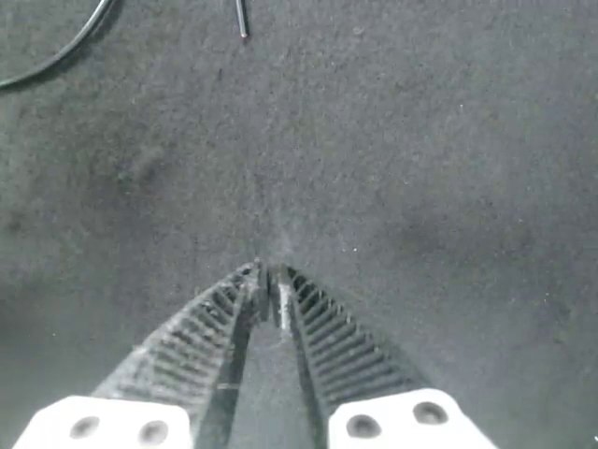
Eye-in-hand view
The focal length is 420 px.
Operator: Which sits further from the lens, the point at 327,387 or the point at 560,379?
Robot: the point at 560,379
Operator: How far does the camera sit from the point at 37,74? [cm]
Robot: 19.2 cm
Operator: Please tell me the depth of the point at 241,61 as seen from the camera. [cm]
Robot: 19.1 cm
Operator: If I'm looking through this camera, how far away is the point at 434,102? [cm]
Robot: 19.3 cm
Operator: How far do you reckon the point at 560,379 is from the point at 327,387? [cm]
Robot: 17.8 cm
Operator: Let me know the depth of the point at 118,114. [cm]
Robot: 19.4 cm
